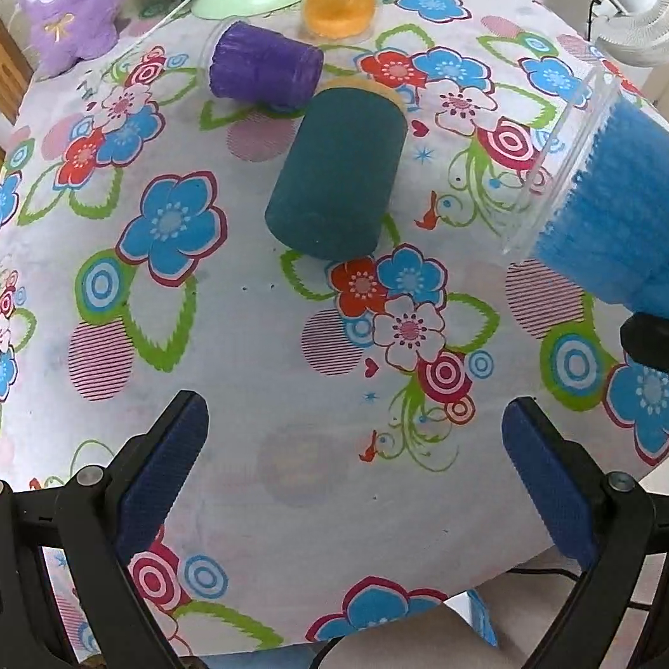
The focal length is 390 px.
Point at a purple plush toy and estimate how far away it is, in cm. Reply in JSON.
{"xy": [61, 40], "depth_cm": 31.4}
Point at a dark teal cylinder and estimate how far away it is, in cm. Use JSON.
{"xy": [336, 183], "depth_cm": 20.1}
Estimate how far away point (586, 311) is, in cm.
22.1
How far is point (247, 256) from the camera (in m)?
0.242
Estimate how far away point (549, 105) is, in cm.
29.4
